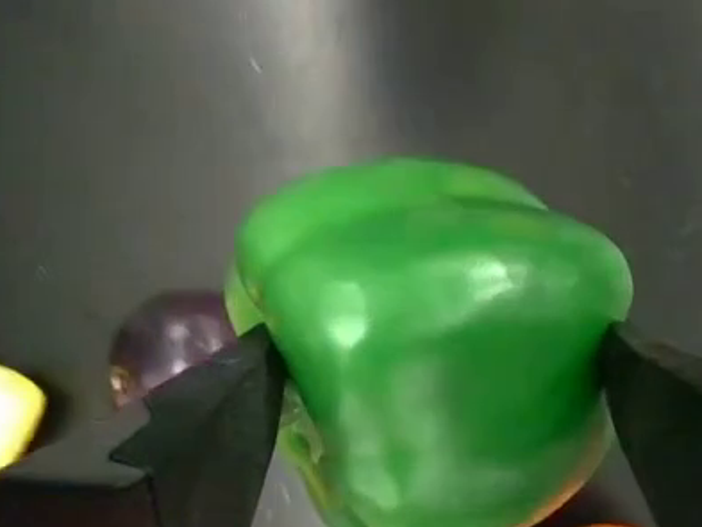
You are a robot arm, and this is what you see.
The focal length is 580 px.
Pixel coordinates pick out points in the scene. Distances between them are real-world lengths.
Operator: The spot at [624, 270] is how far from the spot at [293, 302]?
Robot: That's roughly 6.2 cm.
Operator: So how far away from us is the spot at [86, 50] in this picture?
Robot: The depth is 31.8 cm.
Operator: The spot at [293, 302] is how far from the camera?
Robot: Roughly 9.5 cm from the viewpoint.
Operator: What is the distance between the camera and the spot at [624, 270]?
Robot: Close to 10.6 cm.
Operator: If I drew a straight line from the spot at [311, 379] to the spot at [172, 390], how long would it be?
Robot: That's roughly 2.2 cm.
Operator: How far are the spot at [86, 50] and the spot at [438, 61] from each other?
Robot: Around 18.7 cm.
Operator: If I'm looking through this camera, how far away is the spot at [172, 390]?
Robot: Around 8.0 cm.
